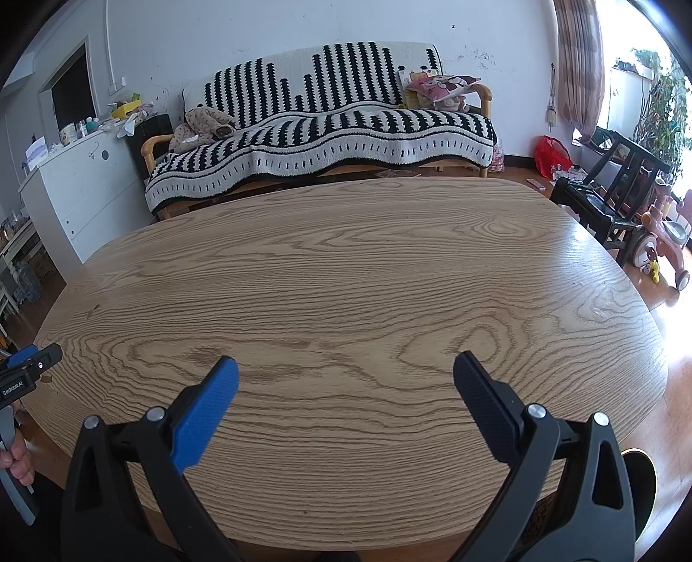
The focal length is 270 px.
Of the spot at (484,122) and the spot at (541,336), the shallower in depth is the spot at (541,336).
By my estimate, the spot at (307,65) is 1145 mm from the camera.
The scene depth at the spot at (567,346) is 191 mm.
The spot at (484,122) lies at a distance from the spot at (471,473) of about 1271 mm.
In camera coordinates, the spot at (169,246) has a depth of 416 mm.
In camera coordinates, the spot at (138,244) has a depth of 459 mm.
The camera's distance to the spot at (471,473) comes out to 136 mm.
